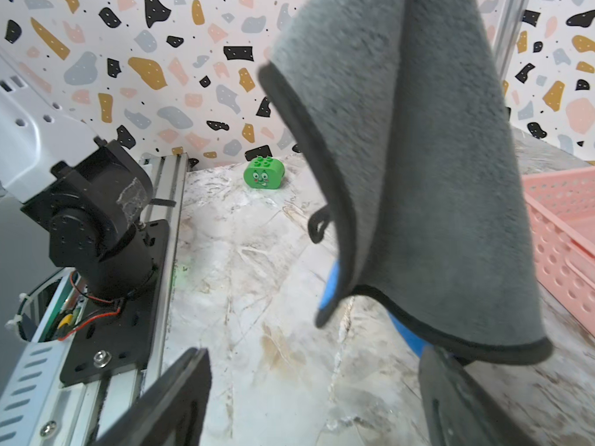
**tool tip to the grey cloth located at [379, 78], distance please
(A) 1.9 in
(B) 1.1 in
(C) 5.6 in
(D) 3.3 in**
(D)

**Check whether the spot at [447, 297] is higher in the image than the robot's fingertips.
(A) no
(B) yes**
(B)

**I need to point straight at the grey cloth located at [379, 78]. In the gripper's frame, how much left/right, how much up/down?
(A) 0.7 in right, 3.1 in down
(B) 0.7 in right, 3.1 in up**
(B)

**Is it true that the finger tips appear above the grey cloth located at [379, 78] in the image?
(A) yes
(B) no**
(B)

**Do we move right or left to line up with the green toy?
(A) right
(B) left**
(B)

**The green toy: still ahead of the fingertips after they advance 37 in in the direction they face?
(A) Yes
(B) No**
(B)

